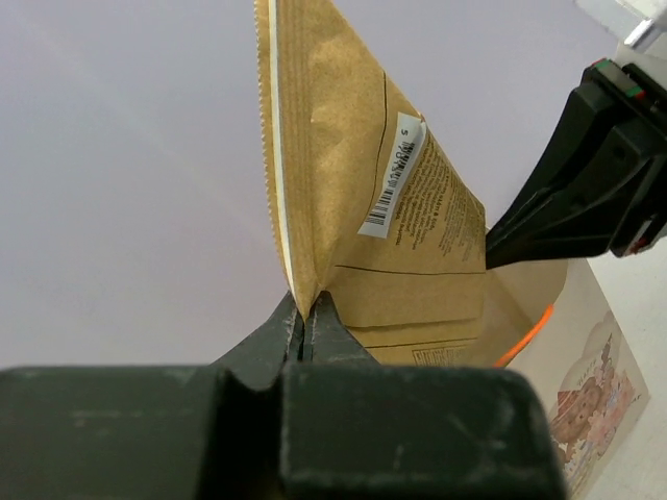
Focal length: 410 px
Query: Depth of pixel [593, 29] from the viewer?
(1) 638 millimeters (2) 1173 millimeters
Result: (1) 638 millimeters
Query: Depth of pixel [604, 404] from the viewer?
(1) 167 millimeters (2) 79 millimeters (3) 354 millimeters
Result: (3) 354 millimeters
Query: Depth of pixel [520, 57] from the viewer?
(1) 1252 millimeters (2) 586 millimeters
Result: (2) 586 millimeters
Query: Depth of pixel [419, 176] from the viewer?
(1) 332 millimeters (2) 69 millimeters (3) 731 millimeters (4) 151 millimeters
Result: (4) 151 millimeters
